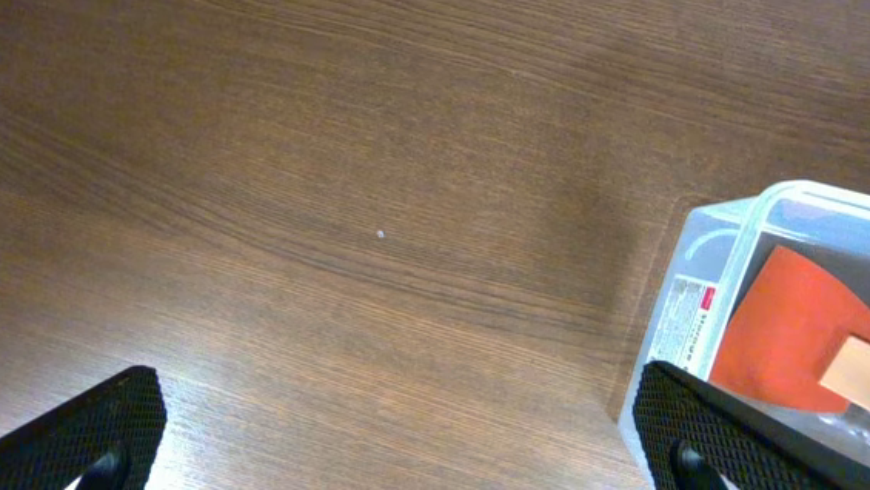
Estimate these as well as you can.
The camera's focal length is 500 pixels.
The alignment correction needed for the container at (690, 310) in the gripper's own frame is 15.4cm right and 9.2cm down.
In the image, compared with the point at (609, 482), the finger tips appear higher.
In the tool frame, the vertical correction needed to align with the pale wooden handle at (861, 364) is 13.3cm down.
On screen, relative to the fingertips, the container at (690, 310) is higher.
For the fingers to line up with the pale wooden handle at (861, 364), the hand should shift 26.7cm right.
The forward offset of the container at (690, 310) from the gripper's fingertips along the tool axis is 14.7cm.
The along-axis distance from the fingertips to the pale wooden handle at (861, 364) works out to 15.0cm.
